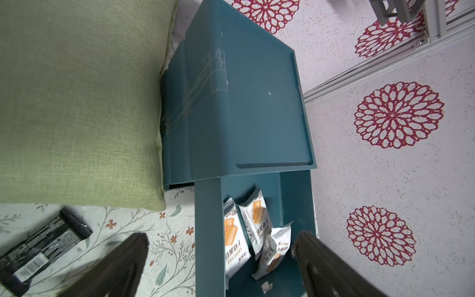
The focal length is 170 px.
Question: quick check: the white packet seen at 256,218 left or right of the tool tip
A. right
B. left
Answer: A.

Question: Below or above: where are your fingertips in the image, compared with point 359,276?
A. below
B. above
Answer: B.

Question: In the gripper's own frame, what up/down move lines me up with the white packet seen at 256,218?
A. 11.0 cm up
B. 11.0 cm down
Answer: B.

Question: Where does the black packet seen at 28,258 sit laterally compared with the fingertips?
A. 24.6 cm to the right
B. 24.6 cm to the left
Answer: B.

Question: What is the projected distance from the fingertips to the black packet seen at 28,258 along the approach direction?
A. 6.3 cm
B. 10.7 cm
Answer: A.

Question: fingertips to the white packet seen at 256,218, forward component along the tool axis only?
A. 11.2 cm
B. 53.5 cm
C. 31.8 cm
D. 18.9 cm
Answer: A.

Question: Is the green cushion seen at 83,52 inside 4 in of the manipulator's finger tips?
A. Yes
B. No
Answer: B.

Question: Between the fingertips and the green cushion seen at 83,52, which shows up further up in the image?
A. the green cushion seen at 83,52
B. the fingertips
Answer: A.

